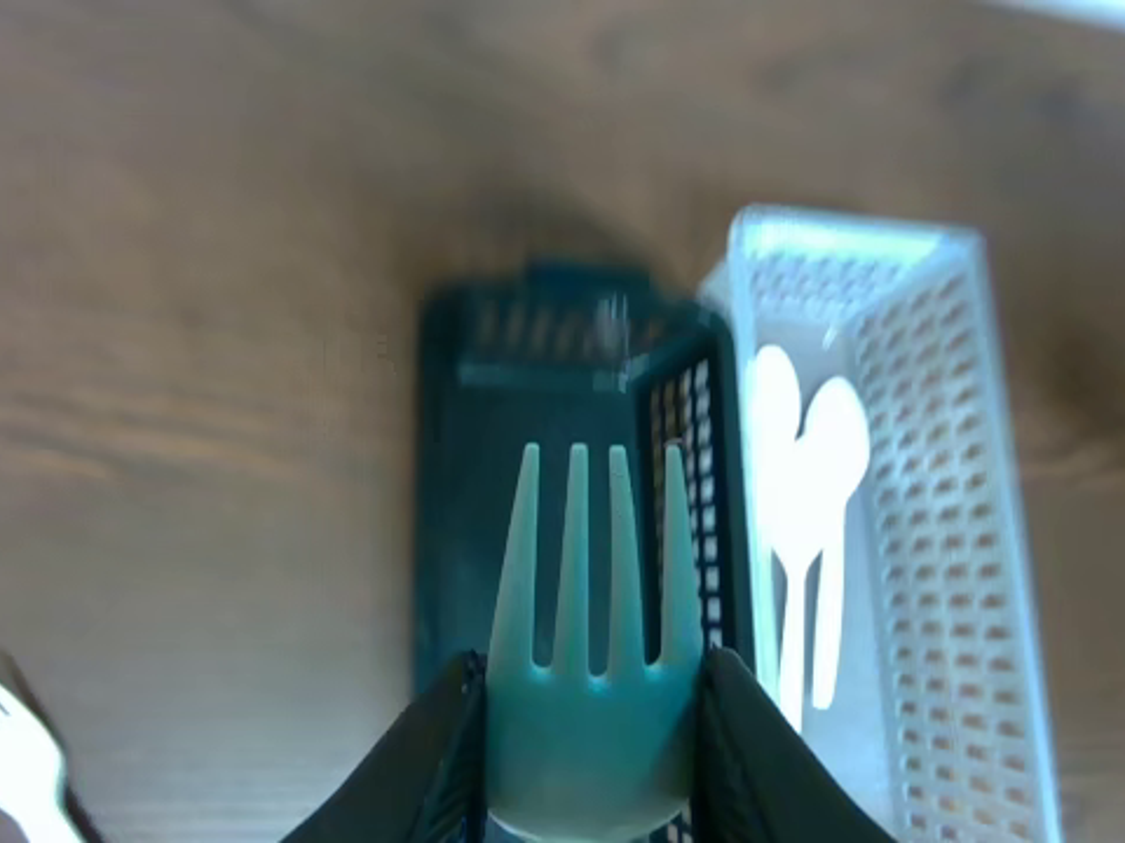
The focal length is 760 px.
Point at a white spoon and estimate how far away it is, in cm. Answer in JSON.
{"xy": [837, 434], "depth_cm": 40.9}
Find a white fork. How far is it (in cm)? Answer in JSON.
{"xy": [3, 745], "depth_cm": 29.0}
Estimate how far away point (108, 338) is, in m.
0.329
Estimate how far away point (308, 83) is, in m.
0.376
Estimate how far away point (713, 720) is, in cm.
7.3
